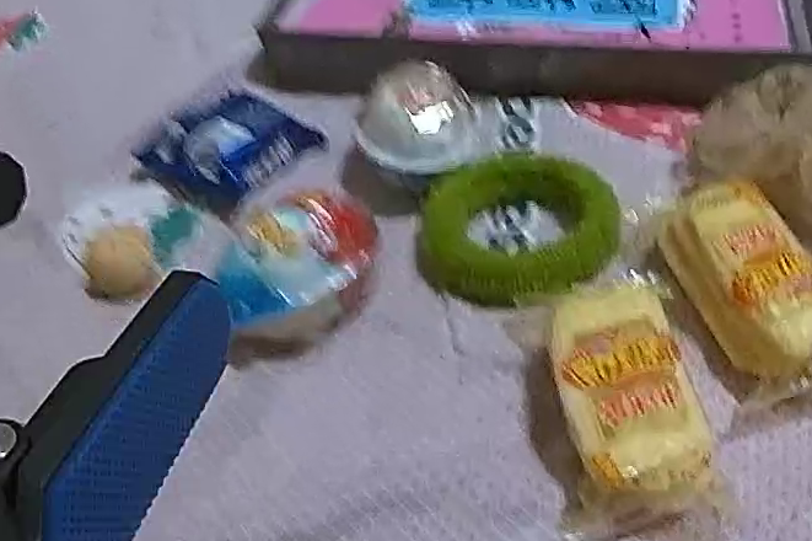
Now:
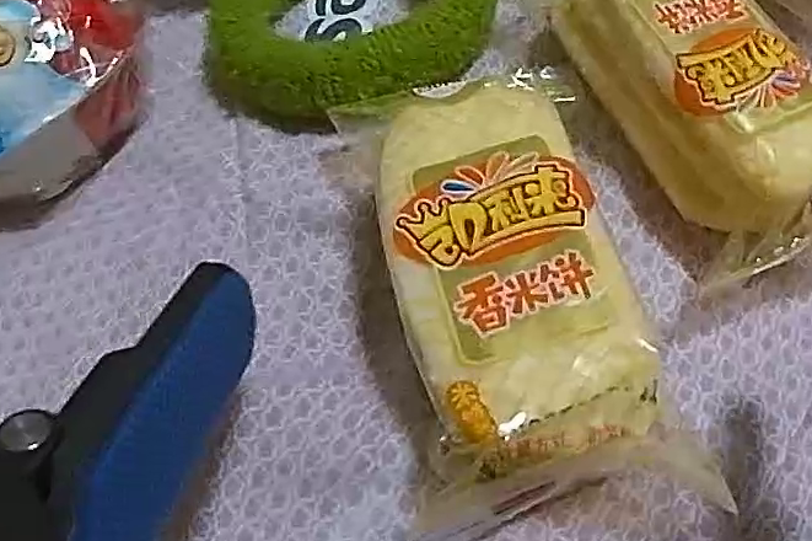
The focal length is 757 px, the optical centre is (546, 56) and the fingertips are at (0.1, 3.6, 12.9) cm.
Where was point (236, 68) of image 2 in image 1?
[449, 267]
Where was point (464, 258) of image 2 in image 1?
[604, 385]
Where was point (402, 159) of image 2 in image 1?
[566, 328]
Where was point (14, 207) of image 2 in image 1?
[281, 344]
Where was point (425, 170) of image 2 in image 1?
[580, 335]
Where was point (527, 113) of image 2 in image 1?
[642, 303]
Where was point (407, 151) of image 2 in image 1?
[569, 324]
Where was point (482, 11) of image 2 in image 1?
[612, 235]
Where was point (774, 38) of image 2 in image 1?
[798, 256]
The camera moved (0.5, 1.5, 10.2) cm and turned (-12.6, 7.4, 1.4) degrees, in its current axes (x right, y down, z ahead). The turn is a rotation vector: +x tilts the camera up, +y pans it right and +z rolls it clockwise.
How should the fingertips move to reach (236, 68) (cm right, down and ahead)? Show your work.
In image 1: (449, 267)
Lens distortion: too large to triangulate
Estimated depth: about 17.4 cm
Right of the camera: about -7.6 cm
Down from the camera: about 0.3 cm
Offset = (right, down, depth) - fingertips = (-7.6, 0.3, 17.4) - (0.1, 3.6, 12.9) = (-7.7, -3.3, 4.5) cm
If I closed now, would that point be between the fingertips? no
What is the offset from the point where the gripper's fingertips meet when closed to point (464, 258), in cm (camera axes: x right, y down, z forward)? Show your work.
In image 1: (604, 385)
Lens distortion: too large to triangulate
Estimated depth: about 12.6 cm
Right of the camera = (x - centre x) * depth / focal length = (464 - 546) * 12.6 / 757 = -1.4 cm
Down from the camera = (y - centre y) * depth / focal length = (258 - 56) * 12.6 / 757 = 3.4 cm
Offset = (right, down, depth) - fingertips = (-1.4, 3.4, 12.6) - (0.1, 3.6, 12.9) = (-1.5, -0.2, -0.3) cm
If I closed now, would that point be between the fingertips? yes
